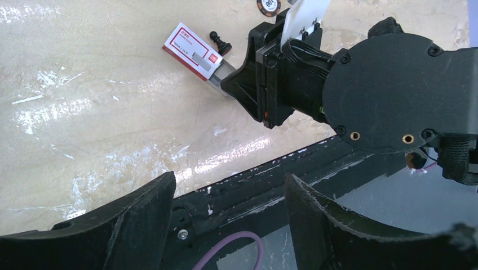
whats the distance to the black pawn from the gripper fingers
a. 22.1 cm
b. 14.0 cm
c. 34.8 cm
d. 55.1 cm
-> a. 22.1 cm
